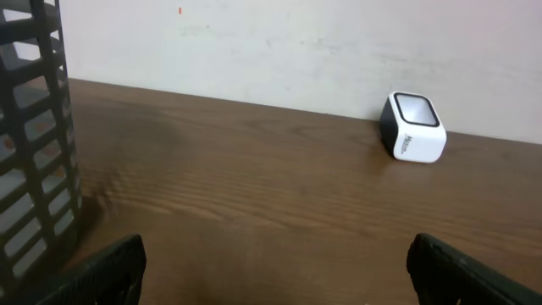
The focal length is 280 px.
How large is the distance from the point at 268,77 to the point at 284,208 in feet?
1.076

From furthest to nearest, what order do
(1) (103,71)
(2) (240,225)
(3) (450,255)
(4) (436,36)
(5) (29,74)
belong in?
1. (1) (103,71)
2. (4) (436,36)
3. (2) (240,225)
4. (5) (29,74)
5. (3) (450,255)

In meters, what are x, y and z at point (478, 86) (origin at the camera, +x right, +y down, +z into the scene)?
(0.435, -0.141, 0.576)

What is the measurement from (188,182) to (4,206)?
204mm

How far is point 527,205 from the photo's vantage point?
43.1cm

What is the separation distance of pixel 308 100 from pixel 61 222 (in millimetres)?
489

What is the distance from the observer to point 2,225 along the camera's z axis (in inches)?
6.77

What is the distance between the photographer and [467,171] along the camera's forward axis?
49.4 centimetres

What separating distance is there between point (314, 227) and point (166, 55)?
46.0cm

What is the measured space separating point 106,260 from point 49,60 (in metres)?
0.164

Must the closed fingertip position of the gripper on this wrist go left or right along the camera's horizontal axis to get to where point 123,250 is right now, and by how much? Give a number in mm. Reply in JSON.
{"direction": "left", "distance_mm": 45}

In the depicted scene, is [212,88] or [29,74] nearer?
[29,74]

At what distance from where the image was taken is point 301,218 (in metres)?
0.338

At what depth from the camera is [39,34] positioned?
0.543 ft

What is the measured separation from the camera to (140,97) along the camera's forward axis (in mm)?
558

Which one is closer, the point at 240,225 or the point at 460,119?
the point at 240,225

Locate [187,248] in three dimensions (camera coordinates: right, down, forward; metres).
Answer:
(-0.087, 0.098, 0.280)

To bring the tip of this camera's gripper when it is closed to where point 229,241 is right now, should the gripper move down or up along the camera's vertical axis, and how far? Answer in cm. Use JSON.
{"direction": "down", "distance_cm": 6.1}

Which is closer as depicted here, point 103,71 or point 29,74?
point 29,74

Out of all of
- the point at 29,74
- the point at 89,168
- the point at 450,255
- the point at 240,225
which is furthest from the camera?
the point at 89,168

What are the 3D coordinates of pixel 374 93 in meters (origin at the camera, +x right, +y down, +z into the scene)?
(0.220, -0.129, 0.592)

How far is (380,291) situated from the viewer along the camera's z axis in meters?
0.270

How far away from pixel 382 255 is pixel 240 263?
0.159m

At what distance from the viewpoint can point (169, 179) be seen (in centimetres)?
36.4

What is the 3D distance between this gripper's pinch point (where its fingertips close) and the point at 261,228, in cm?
22.8

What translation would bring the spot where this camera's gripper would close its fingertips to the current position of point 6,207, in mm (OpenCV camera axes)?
(-164, 0, 73)

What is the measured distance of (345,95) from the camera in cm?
59.6
